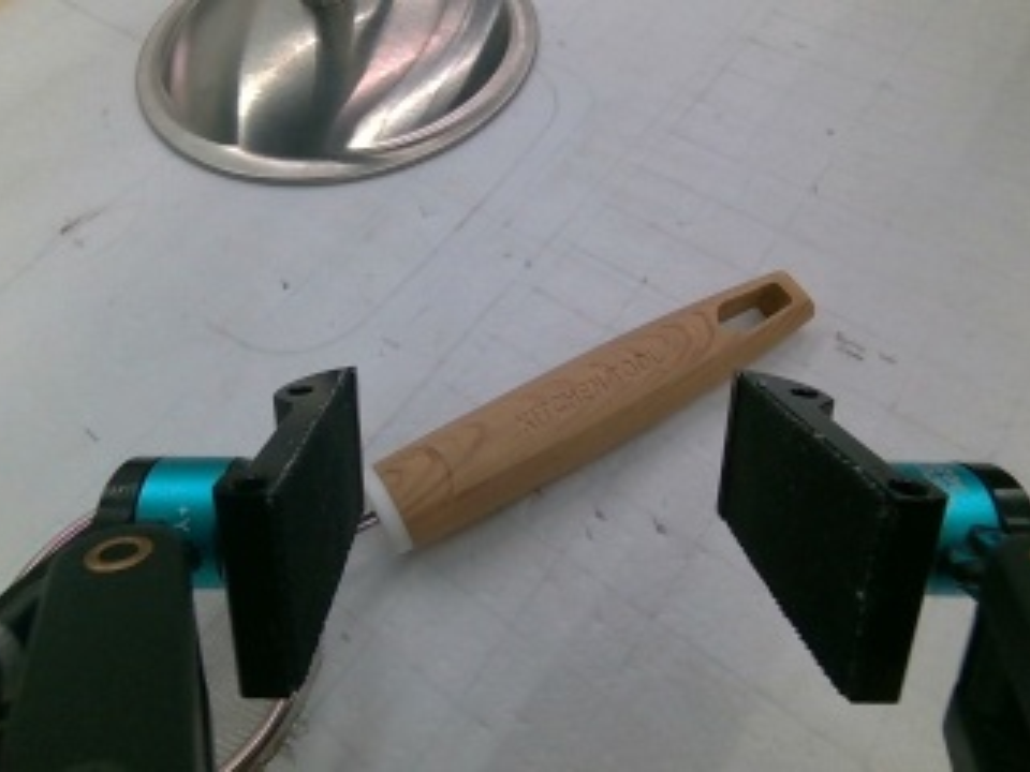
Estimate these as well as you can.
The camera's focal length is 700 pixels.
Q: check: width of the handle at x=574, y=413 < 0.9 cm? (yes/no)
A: No
